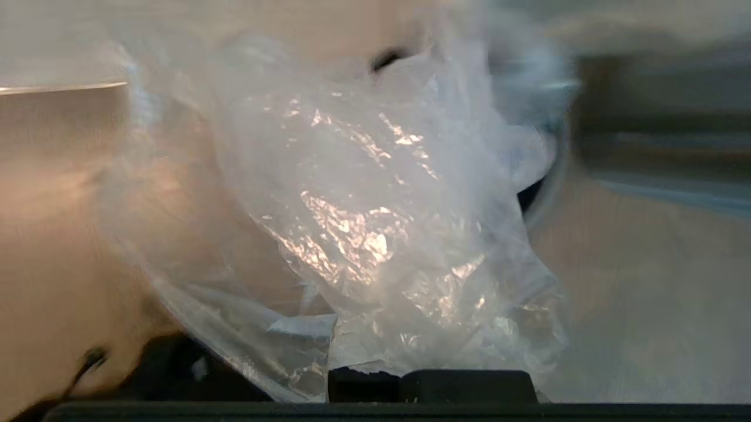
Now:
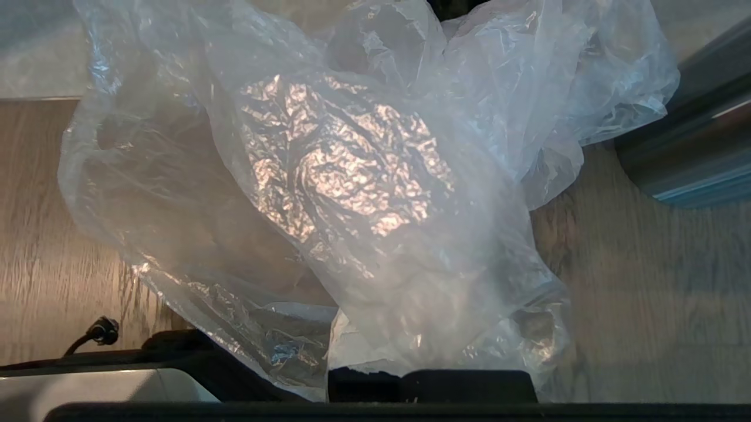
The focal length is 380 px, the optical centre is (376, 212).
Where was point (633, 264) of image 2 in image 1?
[576, 249]
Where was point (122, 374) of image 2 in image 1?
out of view
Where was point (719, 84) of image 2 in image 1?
[677, 111]
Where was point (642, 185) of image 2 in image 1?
[595, 176]
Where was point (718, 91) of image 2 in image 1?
[675, 119]
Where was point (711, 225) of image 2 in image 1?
[651, 208]
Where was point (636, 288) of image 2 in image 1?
[575, 269]
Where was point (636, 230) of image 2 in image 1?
[583, 218]
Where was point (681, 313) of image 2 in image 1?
[609, 286]
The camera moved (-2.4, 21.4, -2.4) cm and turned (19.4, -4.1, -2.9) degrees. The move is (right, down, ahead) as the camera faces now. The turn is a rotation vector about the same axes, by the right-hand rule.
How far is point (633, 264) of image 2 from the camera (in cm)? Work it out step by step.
Match in image 1: (576, 249)
Lens distortion: small
Corrected for the turn = (576, 249) rotated by (-19.4, 4.1, 2.9) degrees = (630, 407)
Parallax in y = 407 - 264 = 143 px
Pixels from centre = 407 - 212 = 195 px
Depth = (focal length * move down - pixels from centre * move ahead) / parallax = (380 * 21.4 - 195 * (-2.4)) / 143 = (8132 - (-468)) / 143 = 8600 / 143 = 60.1 cm
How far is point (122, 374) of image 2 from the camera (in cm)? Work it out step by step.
Match in image 1: out of view, so can't triangulate
Depth ~ 37.6 cm
